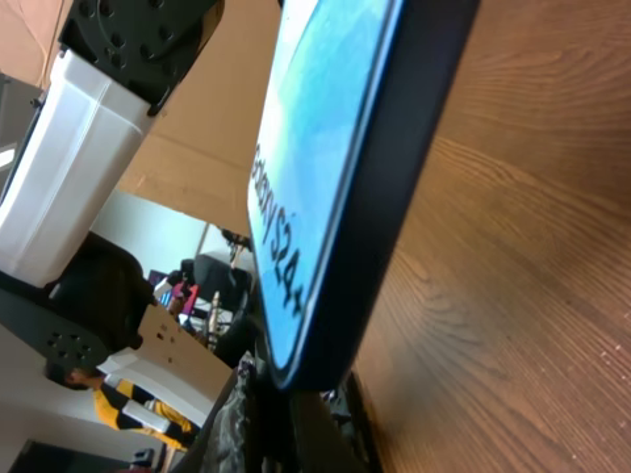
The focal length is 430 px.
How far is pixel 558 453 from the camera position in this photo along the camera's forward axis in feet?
1.027

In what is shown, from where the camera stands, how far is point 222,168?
3.224 feet

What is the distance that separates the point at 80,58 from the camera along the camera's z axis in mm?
205

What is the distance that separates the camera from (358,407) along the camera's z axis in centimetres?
58.6

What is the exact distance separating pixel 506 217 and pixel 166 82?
360 millimetres

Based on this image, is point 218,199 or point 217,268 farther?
point 217,268

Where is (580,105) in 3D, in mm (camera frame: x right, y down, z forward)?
(239, -119, 401)

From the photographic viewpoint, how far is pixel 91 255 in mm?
340

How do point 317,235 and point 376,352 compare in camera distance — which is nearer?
point 317,235

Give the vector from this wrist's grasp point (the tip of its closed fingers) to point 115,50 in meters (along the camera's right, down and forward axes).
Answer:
(-0.091, -0.125, 0.105)

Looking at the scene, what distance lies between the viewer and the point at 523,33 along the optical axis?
0.520m

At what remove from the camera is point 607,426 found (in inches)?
11.35

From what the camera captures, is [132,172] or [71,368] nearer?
[71,368]

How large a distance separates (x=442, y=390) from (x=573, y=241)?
7.77 inches

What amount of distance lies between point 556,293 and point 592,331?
4.5 cm

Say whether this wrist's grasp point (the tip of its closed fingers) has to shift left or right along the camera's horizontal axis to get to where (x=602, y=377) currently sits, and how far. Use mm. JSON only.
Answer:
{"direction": "right", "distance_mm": 201}

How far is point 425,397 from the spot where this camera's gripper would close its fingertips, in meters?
0.423

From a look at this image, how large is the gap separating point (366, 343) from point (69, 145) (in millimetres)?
514

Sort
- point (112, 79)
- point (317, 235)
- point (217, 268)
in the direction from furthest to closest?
point (217, 268) > point (112, 79) > point (317, 235)

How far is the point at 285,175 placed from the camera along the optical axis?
0.234 feet

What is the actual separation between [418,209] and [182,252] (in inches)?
138.56

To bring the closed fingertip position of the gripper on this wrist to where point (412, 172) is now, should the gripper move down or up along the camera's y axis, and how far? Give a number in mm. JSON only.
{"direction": "up", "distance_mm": 41}

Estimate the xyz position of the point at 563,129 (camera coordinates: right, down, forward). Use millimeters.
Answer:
(229, -100, 411)

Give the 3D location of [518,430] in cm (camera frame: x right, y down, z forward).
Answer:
(16.1, 15.4, 35.0)

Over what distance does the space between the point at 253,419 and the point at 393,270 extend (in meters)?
0.586

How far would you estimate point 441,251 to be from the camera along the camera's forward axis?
1.767 feet

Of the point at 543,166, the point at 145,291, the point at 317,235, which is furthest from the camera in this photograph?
the point at 543,166
